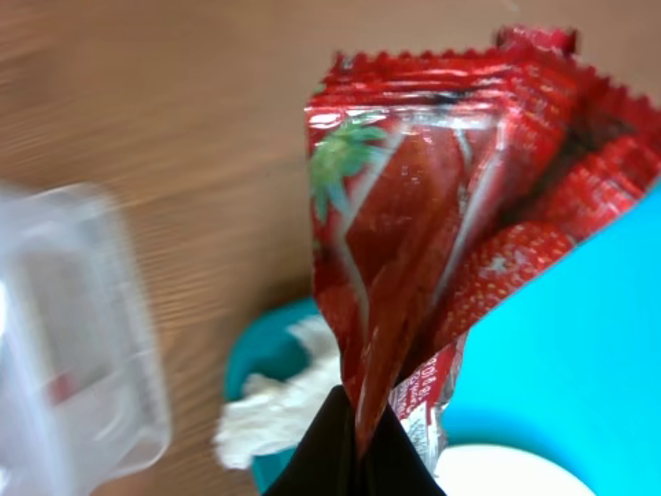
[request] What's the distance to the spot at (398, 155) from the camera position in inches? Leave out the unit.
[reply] 3.6
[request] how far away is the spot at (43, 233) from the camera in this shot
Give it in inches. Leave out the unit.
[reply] 12.3
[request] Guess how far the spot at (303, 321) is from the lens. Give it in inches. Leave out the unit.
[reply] 11.3
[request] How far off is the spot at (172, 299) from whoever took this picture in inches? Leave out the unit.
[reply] 12.1
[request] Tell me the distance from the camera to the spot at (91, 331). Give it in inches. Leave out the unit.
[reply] 12.2
